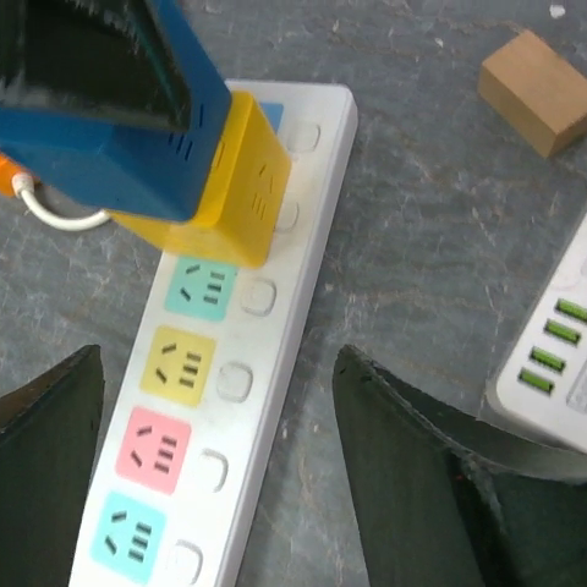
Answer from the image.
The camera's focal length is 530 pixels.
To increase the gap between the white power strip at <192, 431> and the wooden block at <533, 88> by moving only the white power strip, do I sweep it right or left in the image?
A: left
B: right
A

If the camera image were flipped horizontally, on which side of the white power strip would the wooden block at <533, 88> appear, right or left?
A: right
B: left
B

